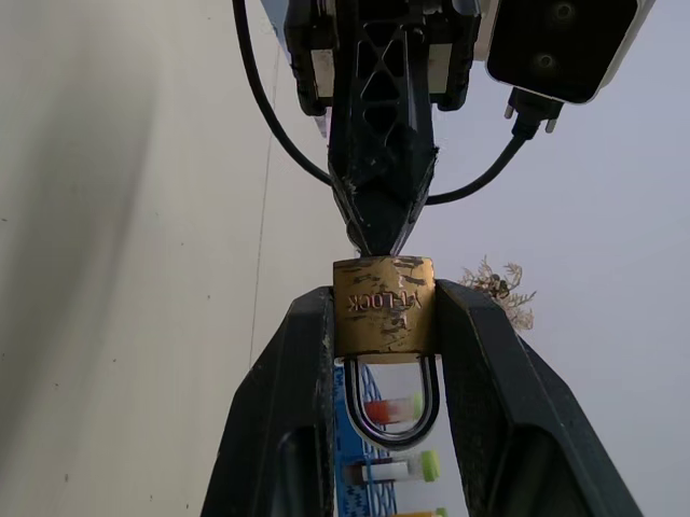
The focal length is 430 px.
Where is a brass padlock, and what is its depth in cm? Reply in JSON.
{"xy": [385, 307], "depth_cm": 9.6}
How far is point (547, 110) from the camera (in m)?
0.159
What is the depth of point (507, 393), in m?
0.062
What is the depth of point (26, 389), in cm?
17.9
